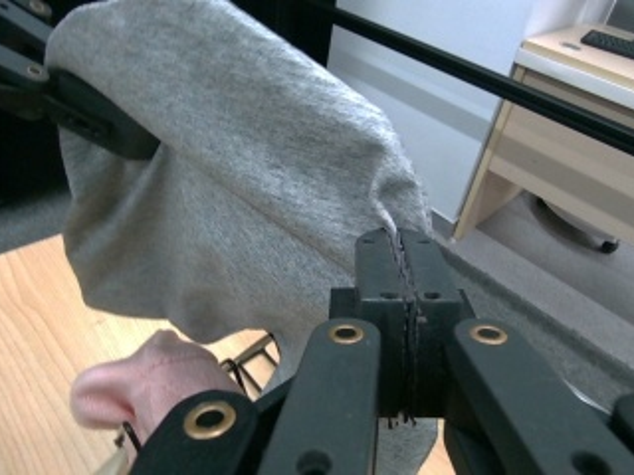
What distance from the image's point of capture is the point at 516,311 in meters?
1.348

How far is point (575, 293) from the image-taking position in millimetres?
1432

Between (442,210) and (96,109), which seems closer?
(96,109)

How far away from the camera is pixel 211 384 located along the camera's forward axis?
0.790 ft

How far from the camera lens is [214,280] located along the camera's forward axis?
20.0 centimetres

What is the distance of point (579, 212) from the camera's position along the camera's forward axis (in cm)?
123.5

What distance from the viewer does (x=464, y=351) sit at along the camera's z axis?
64 mm

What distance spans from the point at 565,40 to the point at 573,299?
83.8 centimetres

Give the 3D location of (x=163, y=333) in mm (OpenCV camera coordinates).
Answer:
(-89, 56, 260)

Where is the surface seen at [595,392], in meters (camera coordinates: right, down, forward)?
(0.782, 0.438, 1.138)

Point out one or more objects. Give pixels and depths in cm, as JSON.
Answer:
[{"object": "grey cloth", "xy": [236, 189], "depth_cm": 16.0}]

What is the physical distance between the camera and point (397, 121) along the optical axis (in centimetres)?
157.8

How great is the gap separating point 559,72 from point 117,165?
120.5 centimetres

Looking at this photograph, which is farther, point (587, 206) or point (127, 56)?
point (587, 206)

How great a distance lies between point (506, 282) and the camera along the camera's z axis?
145.6cm

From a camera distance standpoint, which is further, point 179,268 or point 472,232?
point 472,232

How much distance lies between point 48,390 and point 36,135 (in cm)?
128.0

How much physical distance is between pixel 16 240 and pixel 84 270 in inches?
56.07
